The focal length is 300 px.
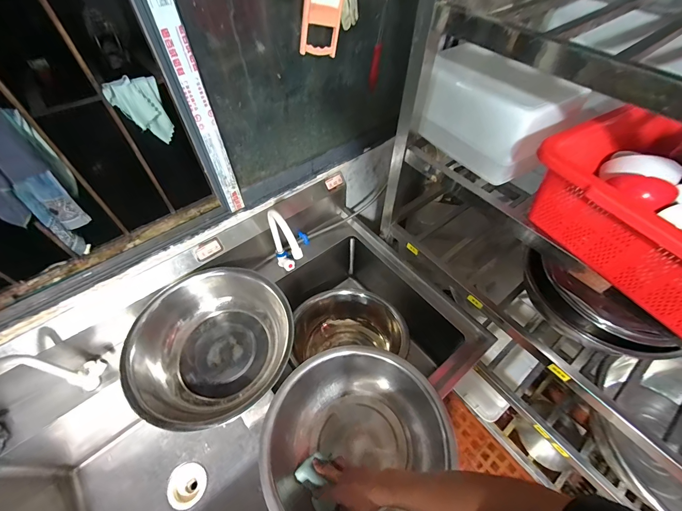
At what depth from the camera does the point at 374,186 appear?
1.232 metres

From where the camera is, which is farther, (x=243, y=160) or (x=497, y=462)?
(x=497, y=462)

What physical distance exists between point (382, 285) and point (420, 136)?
533 millimetres

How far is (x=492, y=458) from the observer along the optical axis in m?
1.328

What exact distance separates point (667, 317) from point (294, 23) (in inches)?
35.27

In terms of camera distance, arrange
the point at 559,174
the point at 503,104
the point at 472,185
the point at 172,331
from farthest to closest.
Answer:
1. the point at 172,331
2. the point at 472,185
3. the point at 503,104
4. the point at 559,174

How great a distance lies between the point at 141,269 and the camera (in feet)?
2.571

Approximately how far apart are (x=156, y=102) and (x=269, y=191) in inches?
13.70

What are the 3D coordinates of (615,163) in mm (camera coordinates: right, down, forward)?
(563, -190, 613)

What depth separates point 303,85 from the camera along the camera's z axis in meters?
0.776

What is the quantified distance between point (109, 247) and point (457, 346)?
1.039m

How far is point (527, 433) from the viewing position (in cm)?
115.4

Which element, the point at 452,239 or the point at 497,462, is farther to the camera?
the point at 497,462

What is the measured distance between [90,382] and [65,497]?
1.254 feet

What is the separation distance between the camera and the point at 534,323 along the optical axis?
1131mm

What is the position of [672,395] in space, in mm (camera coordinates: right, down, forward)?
(1089, 460, 982)

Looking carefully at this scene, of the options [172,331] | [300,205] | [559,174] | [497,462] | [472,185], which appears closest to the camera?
[559,174]

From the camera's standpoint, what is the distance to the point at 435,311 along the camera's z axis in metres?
0.913

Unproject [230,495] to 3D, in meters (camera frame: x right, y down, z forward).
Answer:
(-0.326, 0.707, 0.880)

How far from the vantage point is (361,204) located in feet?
4.018

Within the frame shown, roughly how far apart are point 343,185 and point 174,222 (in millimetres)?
554

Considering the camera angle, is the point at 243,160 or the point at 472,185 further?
the point at 243,160

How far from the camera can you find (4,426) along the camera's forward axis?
0.708 meters
